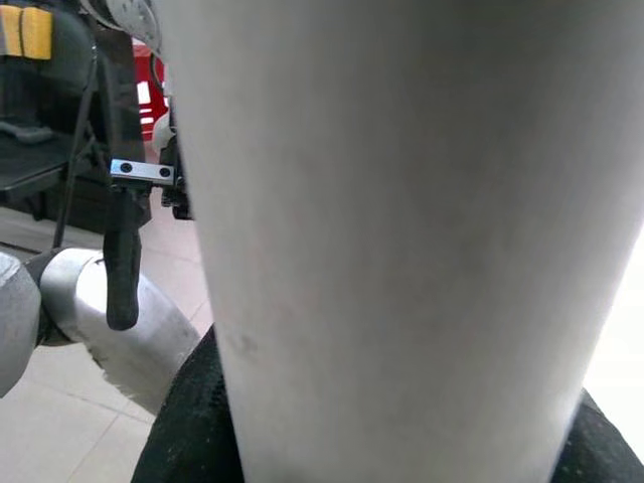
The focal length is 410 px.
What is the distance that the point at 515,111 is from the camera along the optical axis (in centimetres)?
3.8

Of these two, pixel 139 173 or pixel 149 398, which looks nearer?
pixel 139 173

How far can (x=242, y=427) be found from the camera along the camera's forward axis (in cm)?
6.2

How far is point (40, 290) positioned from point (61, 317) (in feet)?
0.08

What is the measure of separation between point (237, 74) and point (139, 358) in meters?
0.33

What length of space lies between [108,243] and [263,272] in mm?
184

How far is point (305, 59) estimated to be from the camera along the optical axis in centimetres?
3.8

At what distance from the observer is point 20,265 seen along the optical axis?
282mm

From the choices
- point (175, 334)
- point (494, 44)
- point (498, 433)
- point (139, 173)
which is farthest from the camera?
point (175, 334)

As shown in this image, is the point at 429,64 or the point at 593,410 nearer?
the point at 429,64

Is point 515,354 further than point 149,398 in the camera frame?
No

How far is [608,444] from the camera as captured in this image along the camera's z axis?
0.06 m

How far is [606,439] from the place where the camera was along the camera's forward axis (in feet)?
0.21

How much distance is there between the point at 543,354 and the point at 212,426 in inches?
1.90

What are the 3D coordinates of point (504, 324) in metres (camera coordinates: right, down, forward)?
(0.022, 0.010, 0.048)

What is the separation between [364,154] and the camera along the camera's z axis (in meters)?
0.04

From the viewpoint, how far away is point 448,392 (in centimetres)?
5.2

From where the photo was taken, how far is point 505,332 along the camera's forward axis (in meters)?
0.05

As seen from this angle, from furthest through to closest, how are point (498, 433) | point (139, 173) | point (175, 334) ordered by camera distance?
point (175, 334)
point (139, 173)
point (498, 433)

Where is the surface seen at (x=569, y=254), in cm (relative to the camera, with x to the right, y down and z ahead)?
(2.8, 0.2, 4.5)

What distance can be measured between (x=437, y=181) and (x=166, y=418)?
54 millimetres

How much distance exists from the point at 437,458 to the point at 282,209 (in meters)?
0.04

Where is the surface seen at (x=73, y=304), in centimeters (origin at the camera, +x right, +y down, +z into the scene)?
(-17.7, 4.8, 29.2)
